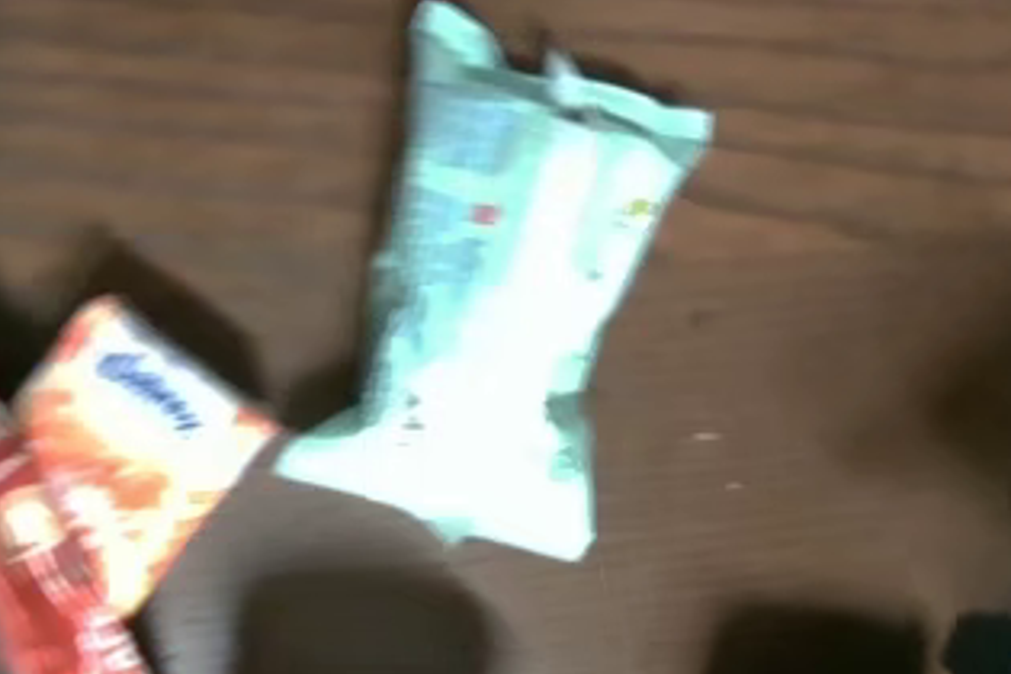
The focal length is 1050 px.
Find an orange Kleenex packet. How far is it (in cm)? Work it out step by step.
Position in the image: (146, 434)
Opposite edges: (26, 384), (200, 521)
Span in the image = √((200 - 26)² + (521 - 384)²) = 221 px
Physical span ≈ 5.2 cm
Depth = focal length · physical span / span in the image = 1050 · 5.2 / 221 = 24.7 cm
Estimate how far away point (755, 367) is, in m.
0.311
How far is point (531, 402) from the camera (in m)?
0.259
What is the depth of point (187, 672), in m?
0.287
